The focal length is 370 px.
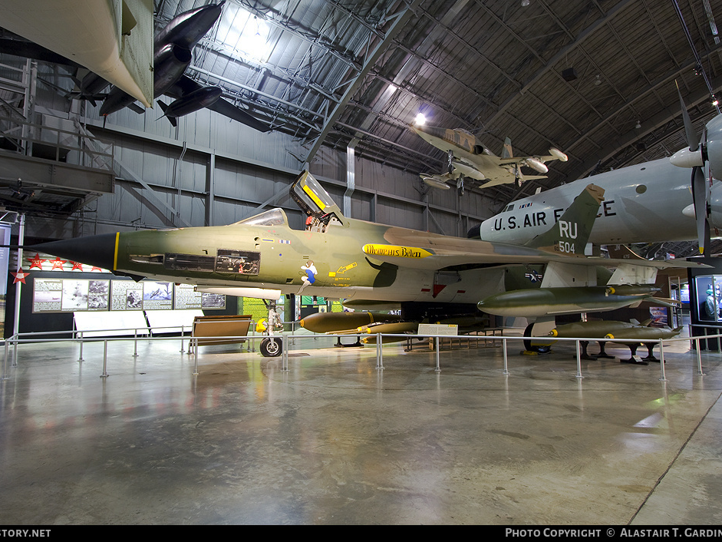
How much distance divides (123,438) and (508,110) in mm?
21950

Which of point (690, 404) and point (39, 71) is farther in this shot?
point (39, 71)

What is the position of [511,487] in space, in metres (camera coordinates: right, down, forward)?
(0.98, 1.41, 2.43)

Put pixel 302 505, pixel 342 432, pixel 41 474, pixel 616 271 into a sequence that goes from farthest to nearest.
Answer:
pixel 616 271
pixel 342 432
pixel 41 474
pixel 302 505

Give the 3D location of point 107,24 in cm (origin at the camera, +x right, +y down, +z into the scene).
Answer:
(-148, -144, 212)

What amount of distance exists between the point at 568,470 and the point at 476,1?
17.1 m

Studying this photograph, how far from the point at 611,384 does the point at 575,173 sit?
23.4m

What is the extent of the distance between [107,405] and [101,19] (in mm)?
4142

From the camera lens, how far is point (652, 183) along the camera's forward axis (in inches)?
445

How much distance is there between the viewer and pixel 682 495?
2336mm

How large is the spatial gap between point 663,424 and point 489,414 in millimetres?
1657

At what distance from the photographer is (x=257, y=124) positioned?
1447 centimetres

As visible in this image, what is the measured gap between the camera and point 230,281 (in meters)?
6.98

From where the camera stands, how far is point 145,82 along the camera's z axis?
11.1 feet

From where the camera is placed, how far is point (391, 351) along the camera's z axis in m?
10.0

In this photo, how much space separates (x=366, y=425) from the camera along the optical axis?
3.71 meters

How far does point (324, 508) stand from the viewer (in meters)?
2.15

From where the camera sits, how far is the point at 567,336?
28.5 ft

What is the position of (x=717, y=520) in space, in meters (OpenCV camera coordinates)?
(1.95, 1.36, 2.07)

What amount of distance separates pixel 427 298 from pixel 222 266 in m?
5.12

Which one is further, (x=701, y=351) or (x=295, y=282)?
(x=701, y=351)

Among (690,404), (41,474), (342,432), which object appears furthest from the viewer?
(690,404)

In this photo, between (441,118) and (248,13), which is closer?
(248,13)
